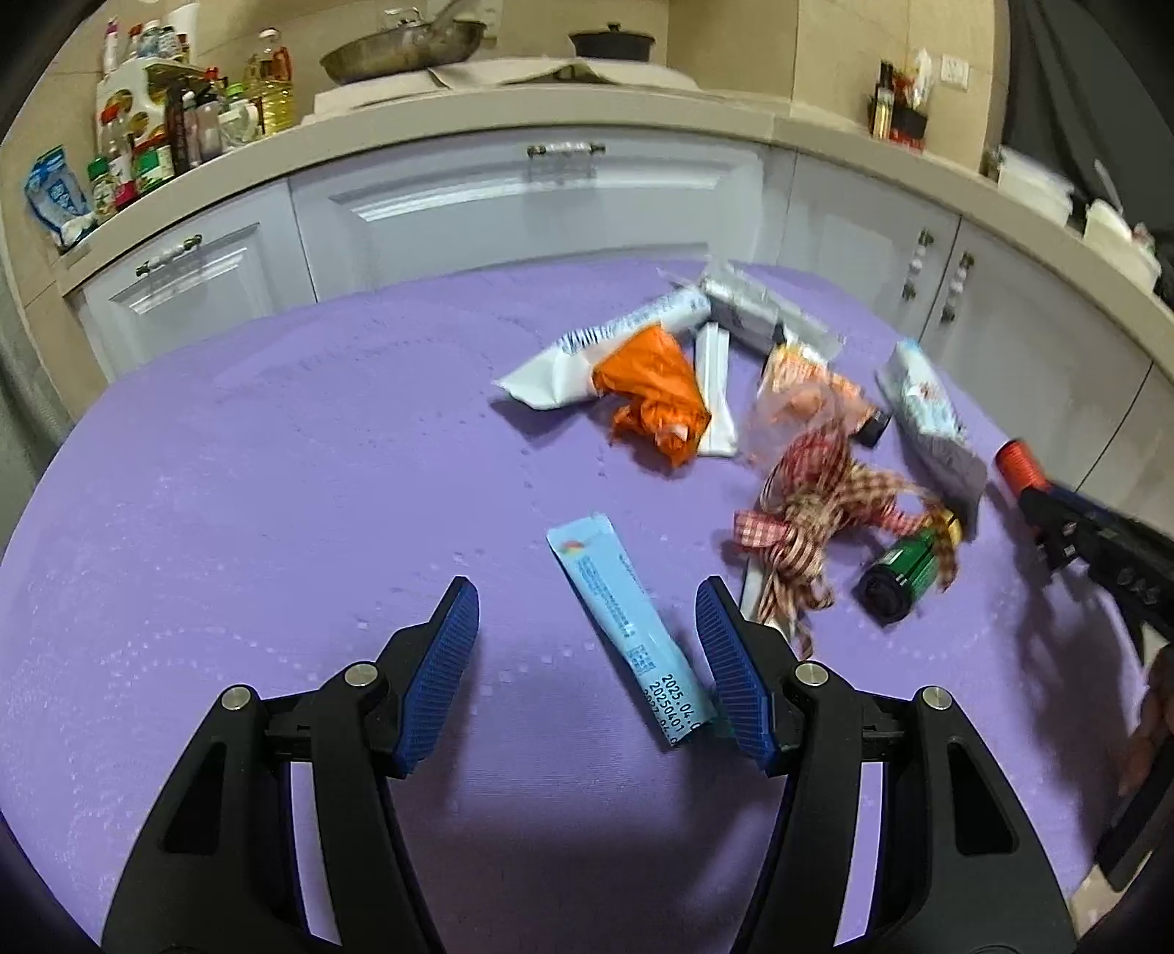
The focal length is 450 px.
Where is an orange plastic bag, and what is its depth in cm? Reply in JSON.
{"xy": [650, 369], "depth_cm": 18.1}
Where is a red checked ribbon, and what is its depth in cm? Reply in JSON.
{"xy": [817, 492], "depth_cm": 15.0}
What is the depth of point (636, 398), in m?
0.185
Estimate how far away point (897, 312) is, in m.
0.565
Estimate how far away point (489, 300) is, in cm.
30.6
